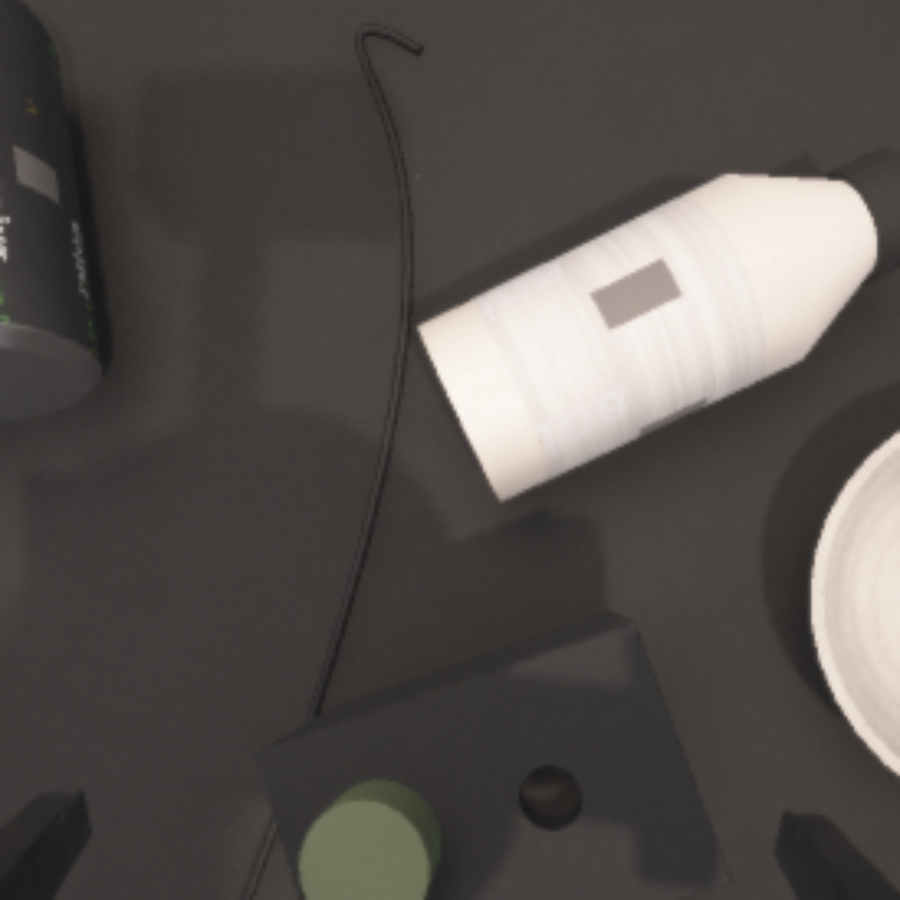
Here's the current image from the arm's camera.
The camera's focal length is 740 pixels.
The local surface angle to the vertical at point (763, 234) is 89 deg.
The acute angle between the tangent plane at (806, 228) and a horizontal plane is 27 deg.
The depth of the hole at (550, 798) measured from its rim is 0.9 cm.
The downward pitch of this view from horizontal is 77 deg.
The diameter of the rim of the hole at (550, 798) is 1.3 cm.
